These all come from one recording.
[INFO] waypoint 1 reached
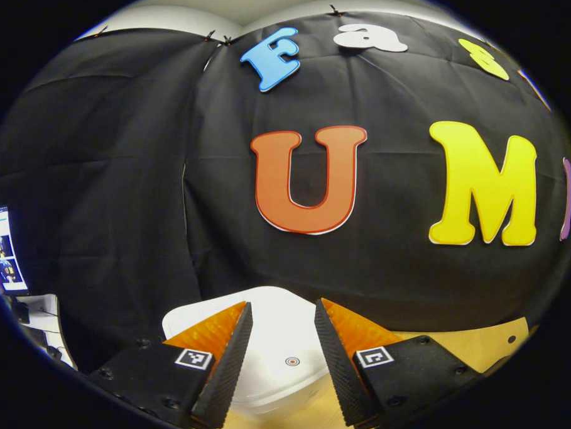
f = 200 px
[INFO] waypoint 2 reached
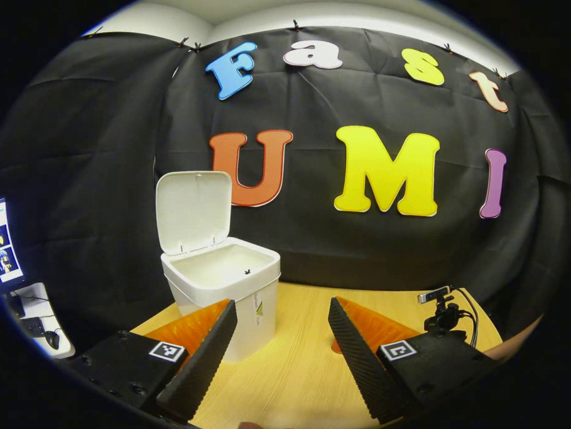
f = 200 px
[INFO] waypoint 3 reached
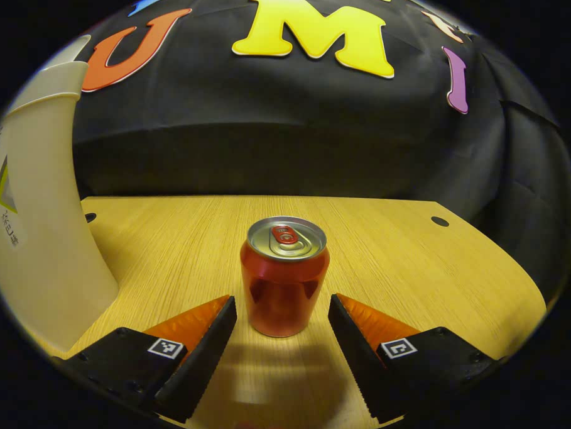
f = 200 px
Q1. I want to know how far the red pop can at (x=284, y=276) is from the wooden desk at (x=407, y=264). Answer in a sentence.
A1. As the crow flies, the red pop can at (x=284, y=276) to the wooden desk at (x=407, y=264) is 23.8 cm.

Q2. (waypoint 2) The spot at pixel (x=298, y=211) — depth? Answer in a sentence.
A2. The camera's distance to the spot at pixel (x=298, y=211) comes out to 63.4 cm.

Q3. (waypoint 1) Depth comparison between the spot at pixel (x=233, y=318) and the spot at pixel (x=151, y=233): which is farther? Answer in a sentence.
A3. Between the spot at pixel (x=233, y=318) and the spot at pixel (x=151, y=233), the object deeper in the scene is the spot at pixel (x=151, y=233).

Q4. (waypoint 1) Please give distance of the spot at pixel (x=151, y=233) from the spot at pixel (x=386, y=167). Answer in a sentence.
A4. In the real scene, the spot at pixel (x=151, y=233) and the spot at pixel (x=386, y=167) are separated by 69.3 cm, point to point.

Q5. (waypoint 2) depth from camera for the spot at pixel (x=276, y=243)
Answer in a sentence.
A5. The spot at pixel (x=276, y=243) has a depth from the camera of 67.1 cm.

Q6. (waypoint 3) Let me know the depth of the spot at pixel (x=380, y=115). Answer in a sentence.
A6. The photo places the spot at pixel (x=380, y=115) at a depth of 34.1 cm.

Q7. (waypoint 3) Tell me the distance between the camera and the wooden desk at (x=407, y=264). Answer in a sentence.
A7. From the lens, the wooden desk at (x=407, y=264) is about 25.5 cm away.

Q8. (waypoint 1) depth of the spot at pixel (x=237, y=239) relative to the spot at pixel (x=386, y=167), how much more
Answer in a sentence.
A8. With the spot at pixel (x=386, y=167) set to zero depth, the spot at pixel (x=237, y=239) sits at 18.5 cm.

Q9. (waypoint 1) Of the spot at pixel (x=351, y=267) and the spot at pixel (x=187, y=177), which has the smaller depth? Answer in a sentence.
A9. Checking the spot at pixel (x=351, y=267) against the spot at pixel (x=187, y=177), the one with less depth is the spot at pixel (x=351, y=267).

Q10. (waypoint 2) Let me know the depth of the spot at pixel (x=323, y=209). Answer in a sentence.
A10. Measured from the camera, the spot at pixel (x=323, y=209) is 60.9 cm away.

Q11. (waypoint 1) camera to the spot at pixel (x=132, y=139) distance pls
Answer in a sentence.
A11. In camera coordinates, the spot at pixel (x=132, y=139) has a depth of 46.2 cm.

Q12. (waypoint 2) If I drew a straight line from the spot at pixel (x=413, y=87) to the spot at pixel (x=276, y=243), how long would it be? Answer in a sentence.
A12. The Euclidean distance from the spot at pixel (x=413, y=87) to the spot at pixel (x=276, y=243) measures 81.1 cm.

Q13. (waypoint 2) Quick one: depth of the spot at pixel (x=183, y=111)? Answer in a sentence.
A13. The scene depth at the spot at pixel (x=183, y=111) is 64.9 cm.

